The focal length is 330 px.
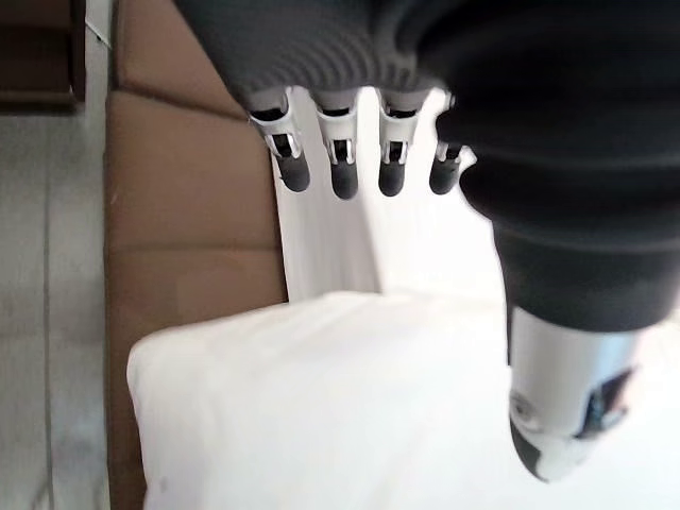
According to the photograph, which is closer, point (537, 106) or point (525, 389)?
point (537, 106)

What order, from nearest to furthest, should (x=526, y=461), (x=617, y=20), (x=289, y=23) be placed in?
(x=617, y=20) < (x=289, y=23) < (x=526, y=461)

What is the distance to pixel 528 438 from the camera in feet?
0.250

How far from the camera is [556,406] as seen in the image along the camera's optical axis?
67 mm

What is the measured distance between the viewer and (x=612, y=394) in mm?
62

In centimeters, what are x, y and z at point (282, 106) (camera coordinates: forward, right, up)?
(9.8, -1.9, 4.9)

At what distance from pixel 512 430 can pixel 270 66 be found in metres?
0.099

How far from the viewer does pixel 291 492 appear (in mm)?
154

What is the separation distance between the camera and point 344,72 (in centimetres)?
6.7

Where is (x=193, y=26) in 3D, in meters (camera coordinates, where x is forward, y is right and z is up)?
(0.062, -0.028, 0.046)

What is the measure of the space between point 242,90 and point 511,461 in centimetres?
21.5

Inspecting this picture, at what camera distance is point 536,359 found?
0.065 m

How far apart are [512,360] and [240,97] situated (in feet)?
0.288

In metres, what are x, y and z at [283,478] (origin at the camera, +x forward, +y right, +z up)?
(0.155, -0.030, -0.095)

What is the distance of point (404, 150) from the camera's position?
13.4cm

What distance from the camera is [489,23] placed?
0.141 feet

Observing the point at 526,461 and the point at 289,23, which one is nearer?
the point at 289,23

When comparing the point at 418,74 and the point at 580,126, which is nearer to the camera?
the point at 580,126

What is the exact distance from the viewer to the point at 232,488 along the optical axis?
148 millimetres

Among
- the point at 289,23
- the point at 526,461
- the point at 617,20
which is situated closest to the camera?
the point at 617,20

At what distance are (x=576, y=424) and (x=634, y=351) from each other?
0.065 ft

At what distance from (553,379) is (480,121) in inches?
1.97

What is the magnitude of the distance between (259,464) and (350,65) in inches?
6.39
